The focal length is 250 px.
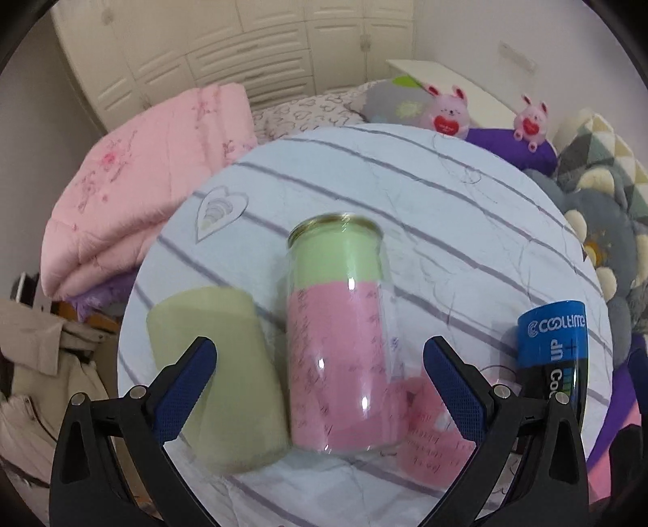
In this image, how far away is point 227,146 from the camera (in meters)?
0.723

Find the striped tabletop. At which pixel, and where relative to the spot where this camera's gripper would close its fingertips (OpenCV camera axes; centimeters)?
[466, 227], offset (14.3, -7.2, 7.7)

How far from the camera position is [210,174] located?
0.605 metres

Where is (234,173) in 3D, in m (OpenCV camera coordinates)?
(-0.099, -0.110, 0.269)

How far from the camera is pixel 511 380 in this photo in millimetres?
140

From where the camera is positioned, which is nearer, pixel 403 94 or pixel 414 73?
pixel 403 94

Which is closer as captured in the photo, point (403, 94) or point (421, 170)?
point (421, 170)

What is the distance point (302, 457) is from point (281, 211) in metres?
0.211

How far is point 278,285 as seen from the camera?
0.655ft

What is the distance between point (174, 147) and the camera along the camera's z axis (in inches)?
25.80

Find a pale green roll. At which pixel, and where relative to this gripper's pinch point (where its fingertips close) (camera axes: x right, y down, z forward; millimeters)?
(215,377), offset (-53, 22, -18)

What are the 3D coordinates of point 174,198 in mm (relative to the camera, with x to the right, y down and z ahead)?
(-371, -178, 553)

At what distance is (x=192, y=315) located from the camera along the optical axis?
4.72 inches

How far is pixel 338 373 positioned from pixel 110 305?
41.13 inches

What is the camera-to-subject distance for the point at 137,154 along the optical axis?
25.86 inches

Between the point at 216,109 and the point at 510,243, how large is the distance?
3.594 ft

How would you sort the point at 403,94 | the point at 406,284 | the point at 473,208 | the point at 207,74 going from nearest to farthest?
the point at 406,284
the point at 473,208
the point at 403,94
the point at 207,74

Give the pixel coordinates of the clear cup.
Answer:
(343, 336)

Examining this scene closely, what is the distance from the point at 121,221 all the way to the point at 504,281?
795mm

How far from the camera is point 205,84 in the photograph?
123.1 centimetres
